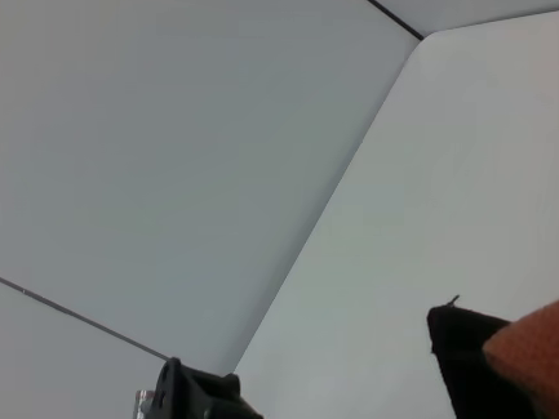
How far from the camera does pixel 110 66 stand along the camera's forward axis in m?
0.694

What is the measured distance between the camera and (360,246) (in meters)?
0.678

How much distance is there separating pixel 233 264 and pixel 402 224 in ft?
0.642

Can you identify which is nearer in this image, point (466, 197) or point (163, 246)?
point (466, 197)

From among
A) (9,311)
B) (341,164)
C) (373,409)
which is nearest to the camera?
(373,409)

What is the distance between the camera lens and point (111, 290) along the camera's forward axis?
2.384 ft

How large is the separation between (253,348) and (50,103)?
0.294 meters

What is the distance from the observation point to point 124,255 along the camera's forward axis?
0.726 meters

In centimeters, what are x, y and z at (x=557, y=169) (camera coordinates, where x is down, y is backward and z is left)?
(-2.6, -52.6, -18.2)

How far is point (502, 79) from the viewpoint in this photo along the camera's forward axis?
63.4 centimetres

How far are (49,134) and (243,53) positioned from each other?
0.195m

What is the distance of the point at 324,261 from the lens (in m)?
0.719

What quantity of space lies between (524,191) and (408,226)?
0.377 feet

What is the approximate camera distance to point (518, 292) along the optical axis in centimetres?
49.8

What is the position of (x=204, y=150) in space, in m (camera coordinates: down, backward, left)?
(-0.056, -0.738, 0.071)

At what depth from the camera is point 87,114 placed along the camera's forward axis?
693mm

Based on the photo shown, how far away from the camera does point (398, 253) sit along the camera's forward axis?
0.626m

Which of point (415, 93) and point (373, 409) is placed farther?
point (415, 93)

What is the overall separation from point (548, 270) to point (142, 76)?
15.55 inches

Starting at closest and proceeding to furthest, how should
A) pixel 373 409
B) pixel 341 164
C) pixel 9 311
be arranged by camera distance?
pixel 373 409
pixel 9 311
pixel 341 164

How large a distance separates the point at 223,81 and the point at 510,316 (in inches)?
14.33

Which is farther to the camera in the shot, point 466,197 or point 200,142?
point 200,142

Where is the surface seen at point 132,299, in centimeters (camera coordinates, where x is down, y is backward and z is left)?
(8.6, -73.5, 13.9)
